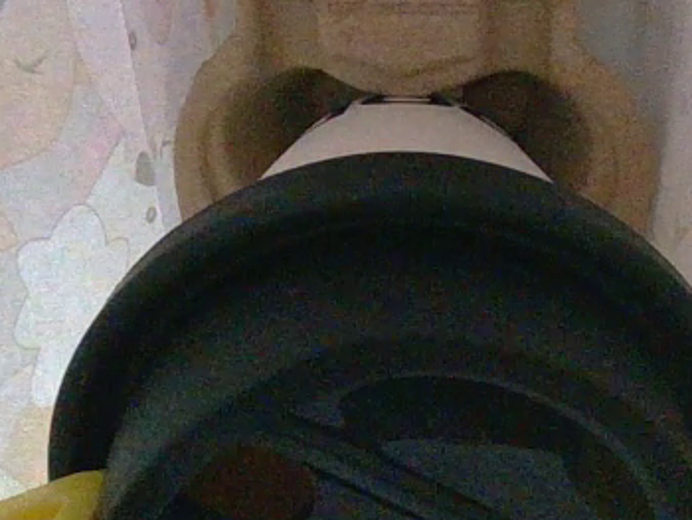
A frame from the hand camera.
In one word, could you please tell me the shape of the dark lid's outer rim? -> Round
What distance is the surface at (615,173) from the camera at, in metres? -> 0.158 metres
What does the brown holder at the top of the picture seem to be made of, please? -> It seems to be made of moulded paper pulp.
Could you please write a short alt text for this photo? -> A close-up of a dark-lidded cup with a brown carrier behind it on a pale patterned surface.
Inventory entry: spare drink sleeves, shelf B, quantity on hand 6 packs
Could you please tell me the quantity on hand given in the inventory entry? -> 6 packs
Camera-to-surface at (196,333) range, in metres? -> 0.082 metres
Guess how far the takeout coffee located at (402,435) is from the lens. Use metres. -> 0.077 metres
